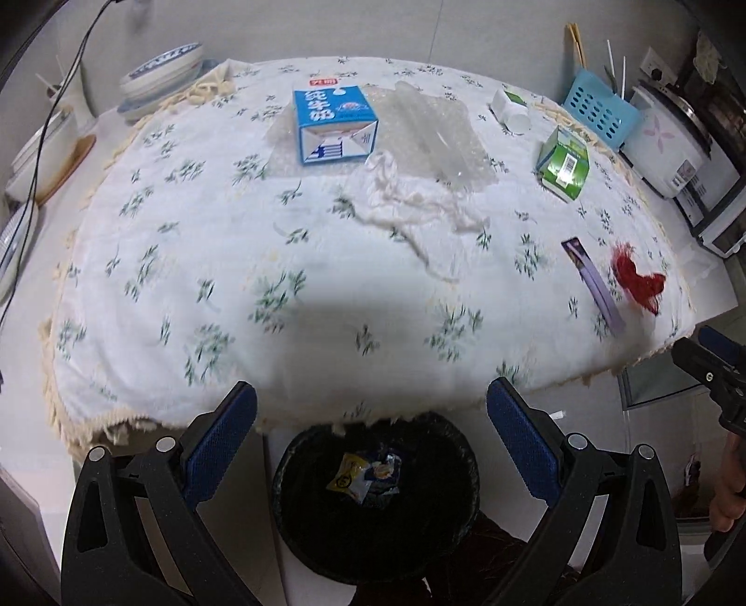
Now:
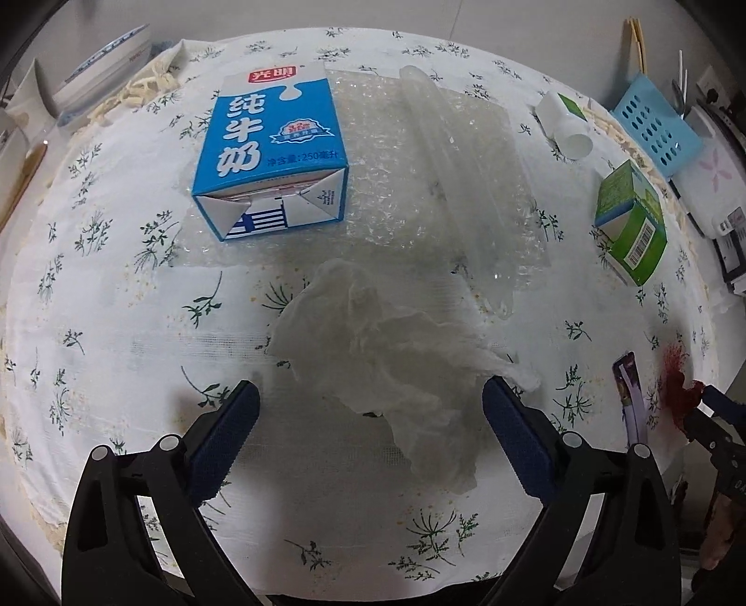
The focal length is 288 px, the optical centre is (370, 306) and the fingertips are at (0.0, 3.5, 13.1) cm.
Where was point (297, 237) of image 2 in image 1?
[345, 165]
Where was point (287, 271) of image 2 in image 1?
[342, 178]
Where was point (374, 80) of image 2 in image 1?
[379, 91]
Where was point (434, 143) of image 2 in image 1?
[419, 124]
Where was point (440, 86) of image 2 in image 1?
[422, 93]
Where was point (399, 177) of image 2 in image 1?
[399, 140]
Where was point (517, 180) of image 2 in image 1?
[474, 142]
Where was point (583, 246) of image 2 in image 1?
[525, 178]
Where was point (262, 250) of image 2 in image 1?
[325, 169]
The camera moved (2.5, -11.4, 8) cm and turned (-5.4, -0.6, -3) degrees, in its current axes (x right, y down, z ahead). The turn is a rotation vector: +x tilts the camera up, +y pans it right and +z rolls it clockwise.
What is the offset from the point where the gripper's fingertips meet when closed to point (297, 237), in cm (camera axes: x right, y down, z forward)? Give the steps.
In image 1: (345, 165)
Lens distortion: too large to triangulate
Depth by eye: about 14.2 cm
Right of the camera = (x - centre x) * depth / focal length = (297 - 370) * 14.2 / 288 = -3.6 cm
Down from the camera = (y - centre y) * depth / focal length = (237 - 306) * 14.2 / 288 = -3.4 cm
Offset = (right, down, depth) - fingertips = (-3.6, -3.4, 14.2) - (0.0, 3.5, 13.1) = (-3.6, -6.9, 1.1) cm
Between the fingers? no
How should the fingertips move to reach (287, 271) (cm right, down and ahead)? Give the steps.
In image 1: (342, 178)
Lens distortion: too large to triangulate
Depth by eye: about 13.7 cm
Right of the camera: about -4.1 cm
Down from the camera: about -1.7 cm
Offset = (right, down, depth) - fingertips = (-4.1, -1.7, 13.7) - (0.0, 3.5, 13.1) = (-4.1, -5.2, 0.6) cm
Between the fingers? no
